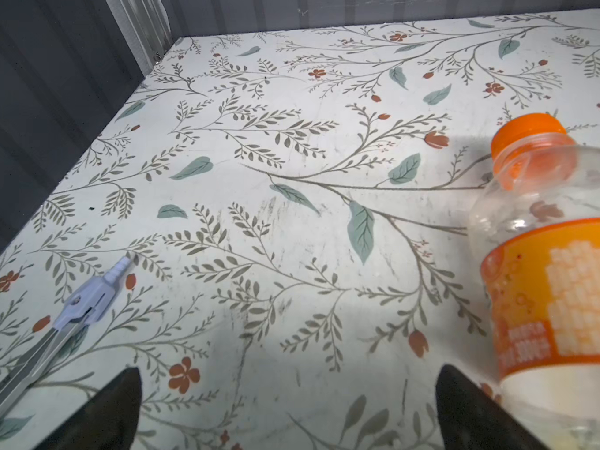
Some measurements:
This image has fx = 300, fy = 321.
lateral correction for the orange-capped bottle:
right
